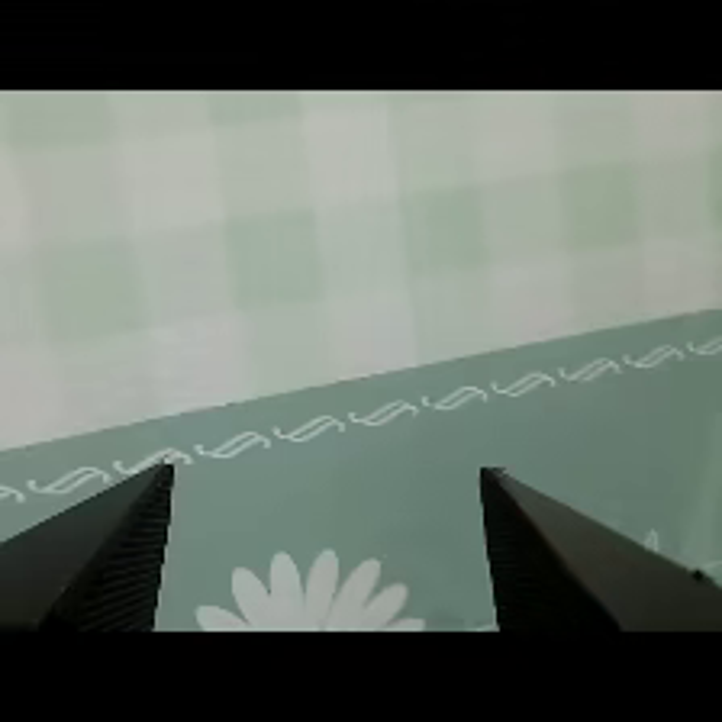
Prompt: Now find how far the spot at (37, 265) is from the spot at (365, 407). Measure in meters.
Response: 0.152

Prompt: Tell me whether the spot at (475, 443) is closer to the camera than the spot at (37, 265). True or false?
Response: False

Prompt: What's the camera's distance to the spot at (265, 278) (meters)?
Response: 0.337

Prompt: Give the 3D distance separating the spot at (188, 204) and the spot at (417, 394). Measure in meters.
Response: 0.132

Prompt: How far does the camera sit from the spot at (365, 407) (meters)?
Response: 0.353

